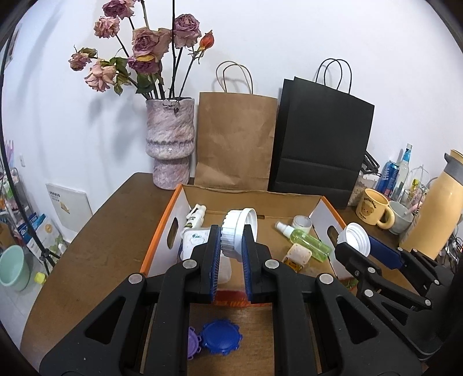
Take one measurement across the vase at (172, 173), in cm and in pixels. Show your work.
Physical size: about 10.1 cm
Edges: (152, 174), (189, 173)
Size in pixels = sqrt((189 - 152)^2 + (174 - 173)^2) = 37 px
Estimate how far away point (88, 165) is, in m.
0.556
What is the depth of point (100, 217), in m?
0.324
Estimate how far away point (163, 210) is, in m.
0.384
